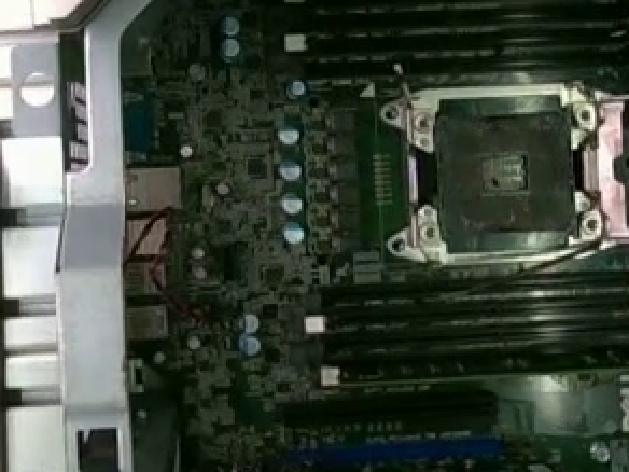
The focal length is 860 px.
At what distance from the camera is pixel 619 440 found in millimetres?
387

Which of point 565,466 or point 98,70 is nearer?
point 98,70

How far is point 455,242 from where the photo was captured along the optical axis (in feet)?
1.219

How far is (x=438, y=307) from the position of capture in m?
0.372

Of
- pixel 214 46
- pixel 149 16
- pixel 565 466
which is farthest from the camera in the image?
pixel 565 466

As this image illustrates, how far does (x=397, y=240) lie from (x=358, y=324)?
3.9 cm

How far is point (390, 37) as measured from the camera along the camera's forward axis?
0.362m

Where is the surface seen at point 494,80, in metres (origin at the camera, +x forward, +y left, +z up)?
(0.370, -0.076, 0.067)

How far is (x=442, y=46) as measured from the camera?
366 mm

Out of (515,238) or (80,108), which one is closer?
(80,108)

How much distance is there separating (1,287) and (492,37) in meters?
0.239

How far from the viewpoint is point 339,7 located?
14.15 inches

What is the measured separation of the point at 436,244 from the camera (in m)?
0.367

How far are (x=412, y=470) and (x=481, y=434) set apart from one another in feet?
0.142

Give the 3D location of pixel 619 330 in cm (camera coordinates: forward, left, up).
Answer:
(37.7, -12.7, -3.9)

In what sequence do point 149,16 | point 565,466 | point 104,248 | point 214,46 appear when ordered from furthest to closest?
point 565,466 → point 214,46 → point 149,16 → point 104,248

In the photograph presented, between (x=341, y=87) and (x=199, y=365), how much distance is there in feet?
0.433

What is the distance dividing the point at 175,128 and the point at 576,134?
0.171m

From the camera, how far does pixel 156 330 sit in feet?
1.130

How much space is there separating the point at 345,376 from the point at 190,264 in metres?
0.079

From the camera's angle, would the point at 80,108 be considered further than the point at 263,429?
No

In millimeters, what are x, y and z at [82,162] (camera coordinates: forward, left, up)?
(221, 61, 19)

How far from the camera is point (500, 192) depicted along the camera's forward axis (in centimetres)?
37.2
